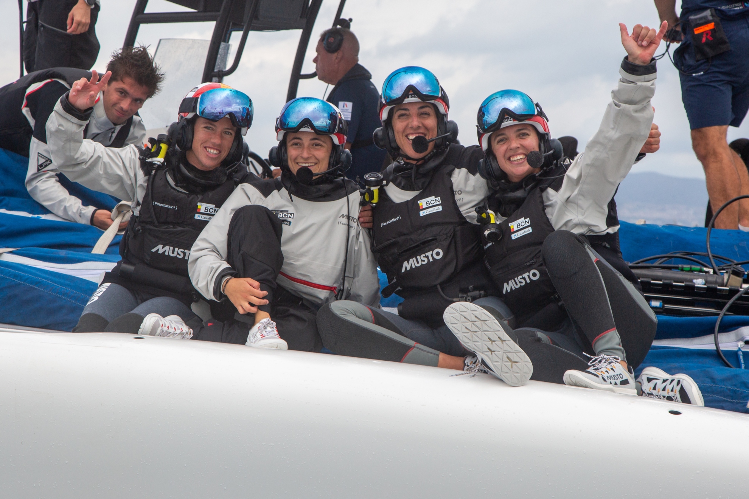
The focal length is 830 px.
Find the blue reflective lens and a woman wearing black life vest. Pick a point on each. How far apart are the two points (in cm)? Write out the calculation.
Blue reflective lens: at (310, 113), depth ≈ 288.2 cm
Woman wearing black life vest: at (564, 223), depth ≈ 262.1 cm
Gap across the image ≈ 91.0 cm
Depth gap = 288.2 - 262.1 = 26.1 cm
Total distance = √(gap across the image² + depth gap²) = √(91.0² + 26.1²) = 94.7 cm
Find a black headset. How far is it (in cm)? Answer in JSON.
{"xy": [389, 135], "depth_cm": 296.7}
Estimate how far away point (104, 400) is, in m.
2.139
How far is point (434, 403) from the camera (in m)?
2.059
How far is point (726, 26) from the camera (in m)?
3.774
